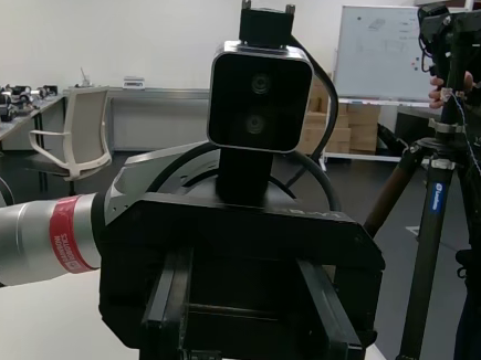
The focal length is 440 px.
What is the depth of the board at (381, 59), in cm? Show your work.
Physical size: about 87.8 cm
Edge pixels: (381, 99), (382, 7)
Apparent size = sqrt((382 - 381)^2 + (99 - 7)^2) = 92 px
Depth = focal length * physical size / apparent size = 440 * 87.8 / 92 = 419.9 cm
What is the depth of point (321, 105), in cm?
478.7
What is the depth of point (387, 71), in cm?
433.7
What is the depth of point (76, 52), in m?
4.487
